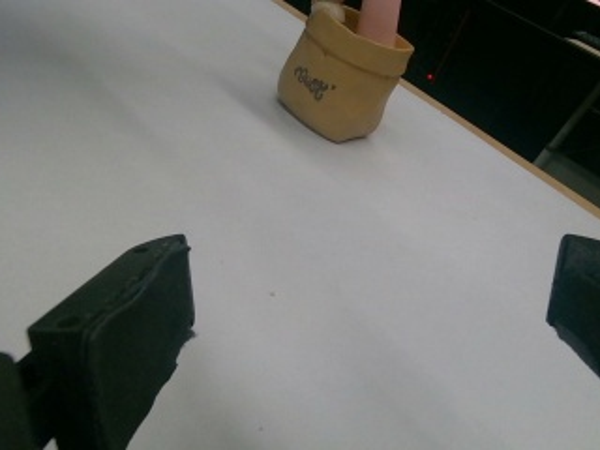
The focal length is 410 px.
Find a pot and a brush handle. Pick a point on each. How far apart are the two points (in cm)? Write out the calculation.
Pot: pixel (340, 89), depth: about 28.1 cm
Brush handle: pixel (381, 21), depth: about 29.3 cm
Difference across the image: about 6.1 cm
Depth difference = 29.3 - 28.1 = 1.2 cm
Total distance = sqrt(difference across the image^2 + depth difference^2) = sqrt(6.1^2 + 1.2^2) = 6.2 cm
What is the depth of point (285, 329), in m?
0.166
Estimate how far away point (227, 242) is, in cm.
19.0
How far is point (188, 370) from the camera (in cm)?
13.9
